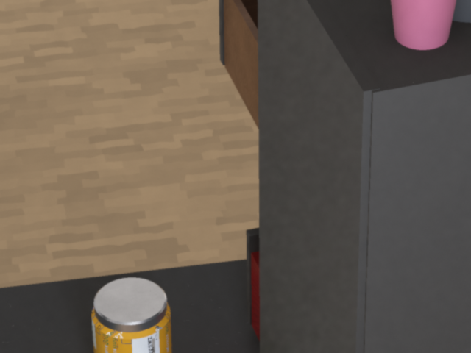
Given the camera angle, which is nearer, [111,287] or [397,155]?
[397,155]

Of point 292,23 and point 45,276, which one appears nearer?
point 292,23

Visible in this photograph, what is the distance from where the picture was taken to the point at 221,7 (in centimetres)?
236.6

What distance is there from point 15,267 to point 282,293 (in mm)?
1498

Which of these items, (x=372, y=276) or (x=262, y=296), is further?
(x=262, y=296)

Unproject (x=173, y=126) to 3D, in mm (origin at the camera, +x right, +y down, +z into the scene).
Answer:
(-117, -95, 4008)

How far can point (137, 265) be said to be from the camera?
12.071ft

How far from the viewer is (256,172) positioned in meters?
3.889

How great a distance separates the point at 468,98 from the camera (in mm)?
1861

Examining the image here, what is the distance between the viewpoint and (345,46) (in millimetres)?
1882

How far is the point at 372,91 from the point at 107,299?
0.653 metres

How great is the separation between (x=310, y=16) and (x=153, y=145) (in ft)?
6.670

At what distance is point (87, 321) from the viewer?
2555mm

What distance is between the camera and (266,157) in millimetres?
2201

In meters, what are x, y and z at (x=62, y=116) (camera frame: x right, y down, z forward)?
(-0.328, -0.114, 4.037)

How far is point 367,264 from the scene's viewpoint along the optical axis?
76.39 inches

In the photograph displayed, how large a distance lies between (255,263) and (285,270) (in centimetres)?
23.7
